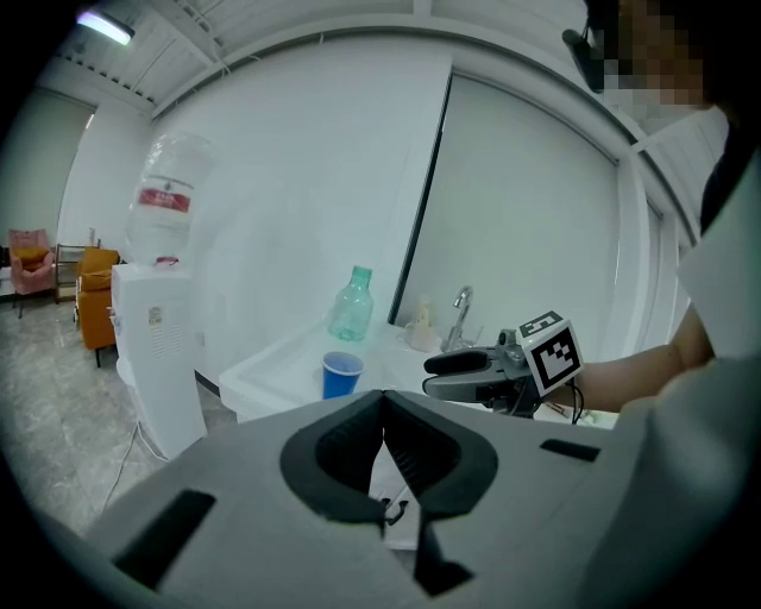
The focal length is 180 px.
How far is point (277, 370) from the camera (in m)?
0.311
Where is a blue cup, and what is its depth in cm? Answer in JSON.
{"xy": [341, 369], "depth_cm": 29.0}
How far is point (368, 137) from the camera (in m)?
0.628
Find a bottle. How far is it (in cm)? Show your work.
Pixel: (350, 320)
Edges: (336, 299), (372, 308)
Size in pixels = sqrt((372 - 336)**2 + (308 - 299)**2) = 37 px
Actual size ~ 11.8 cm
Depth = focal length * actual size / size in pixels = 180 * 11.8 / 37 = 57.4 cm
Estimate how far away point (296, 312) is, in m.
0.747
